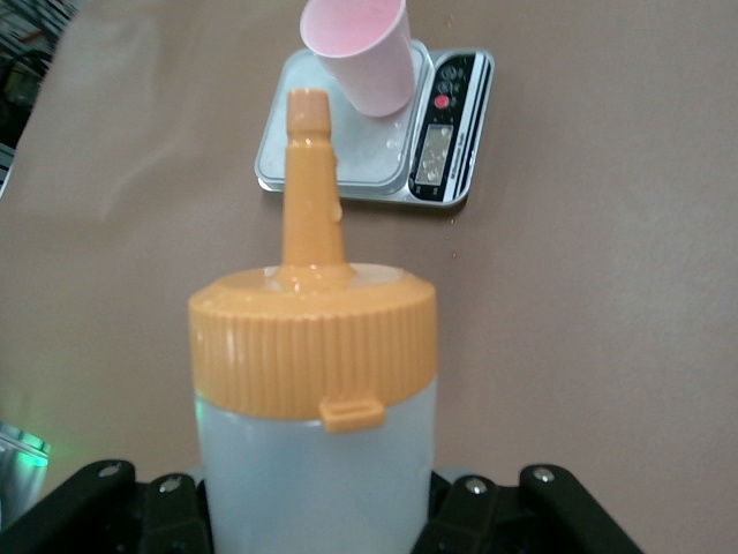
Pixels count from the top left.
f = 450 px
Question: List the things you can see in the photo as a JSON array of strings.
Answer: ["squeeze bottle with orange cap", "pink cup", "digital scale", "black gripper fingers", "brown surface"]

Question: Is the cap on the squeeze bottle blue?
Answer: No, it's orange.

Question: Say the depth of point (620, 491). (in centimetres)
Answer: Roughly 28.2 cm from the viewpoint.

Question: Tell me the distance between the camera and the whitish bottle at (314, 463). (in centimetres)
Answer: It's about 7.4 cm away.

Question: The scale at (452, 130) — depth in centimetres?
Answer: I'd say 37.0 cm.

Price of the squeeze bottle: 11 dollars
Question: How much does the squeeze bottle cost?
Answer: The squeeze bottle costs 11 dollars.

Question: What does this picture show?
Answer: A gripper holds a squeeze bottle with an orange cap above a brown surface, where a pink paper cup sits on a small digital scale.

